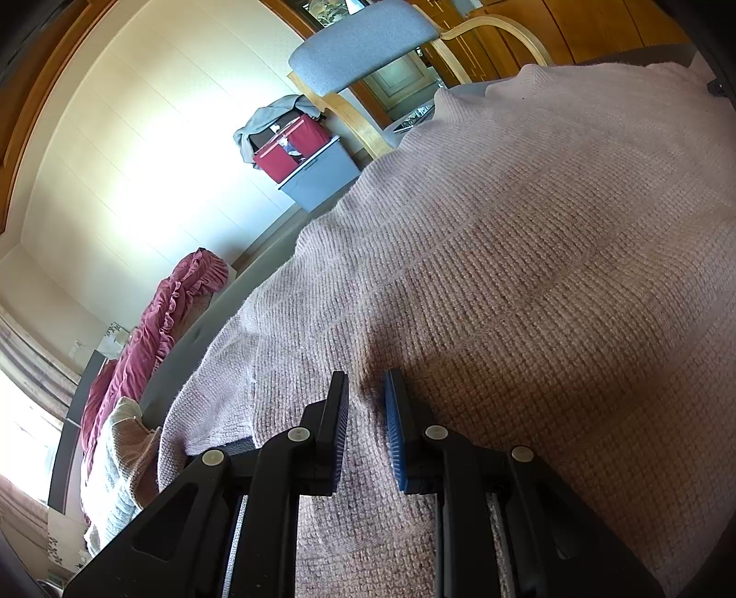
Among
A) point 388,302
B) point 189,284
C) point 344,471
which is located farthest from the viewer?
point 189,284

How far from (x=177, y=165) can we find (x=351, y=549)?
106.34 inches

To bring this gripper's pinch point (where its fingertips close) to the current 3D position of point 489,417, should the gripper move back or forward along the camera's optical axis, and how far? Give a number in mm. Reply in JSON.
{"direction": "back", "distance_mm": 45}

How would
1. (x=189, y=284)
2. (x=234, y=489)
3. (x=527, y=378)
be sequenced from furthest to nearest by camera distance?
(x=189, y=284) → (x=527, y=378) → (x=234, y=489)

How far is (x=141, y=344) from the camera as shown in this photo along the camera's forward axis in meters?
0.944

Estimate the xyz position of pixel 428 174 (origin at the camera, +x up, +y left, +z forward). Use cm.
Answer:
(9.8, -4.9, 19.0)

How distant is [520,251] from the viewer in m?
0.110

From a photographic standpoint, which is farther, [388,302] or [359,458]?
[388,302]

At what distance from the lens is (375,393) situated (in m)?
0.117

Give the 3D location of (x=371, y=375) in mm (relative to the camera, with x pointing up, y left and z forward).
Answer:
(-31, -4, 123)

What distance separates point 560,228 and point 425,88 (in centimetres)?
351.2

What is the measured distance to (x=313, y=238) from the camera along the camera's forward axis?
0.246 metres

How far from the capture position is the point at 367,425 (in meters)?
0.111

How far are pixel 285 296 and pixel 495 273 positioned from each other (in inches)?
6.35

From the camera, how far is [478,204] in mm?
142

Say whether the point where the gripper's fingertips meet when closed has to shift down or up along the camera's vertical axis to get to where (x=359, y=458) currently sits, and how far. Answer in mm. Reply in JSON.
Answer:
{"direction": "down", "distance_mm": 28}

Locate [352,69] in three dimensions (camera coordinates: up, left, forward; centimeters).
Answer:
(70.6, 3.2, 62.4)

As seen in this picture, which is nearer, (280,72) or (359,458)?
(359,458)

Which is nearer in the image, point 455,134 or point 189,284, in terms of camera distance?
point 455,134

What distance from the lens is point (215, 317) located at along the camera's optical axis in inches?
14.12

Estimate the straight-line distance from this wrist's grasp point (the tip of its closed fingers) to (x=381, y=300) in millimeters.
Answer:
43

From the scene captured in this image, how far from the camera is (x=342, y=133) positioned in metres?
2.003

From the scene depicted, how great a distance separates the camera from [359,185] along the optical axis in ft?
0.813

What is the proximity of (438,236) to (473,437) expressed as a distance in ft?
0.346

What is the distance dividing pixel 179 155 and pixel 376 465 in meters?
2.669

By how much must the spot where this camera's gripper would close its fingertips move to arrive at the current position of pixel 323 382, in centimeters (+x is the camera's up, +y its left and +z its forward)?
(-0.4, 2.0, 0.9)
